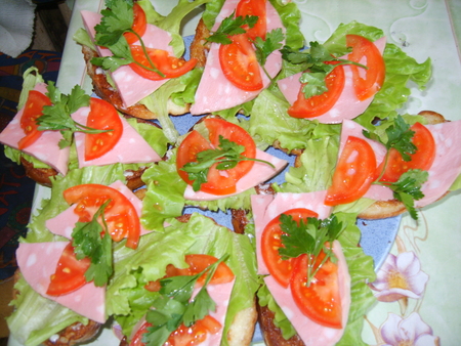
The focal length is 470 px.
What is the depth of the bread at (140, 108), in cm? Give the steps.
Endpoints: (81, 51), (187, 111)
True size ≈ 11.1 cm
Size in the image = √((187 - 81)² + (111 - 51)²) = 122 px
Distance from the camera = focal length · true size / size in the image = 470 · 11.1 / 122 = 42.8 cm
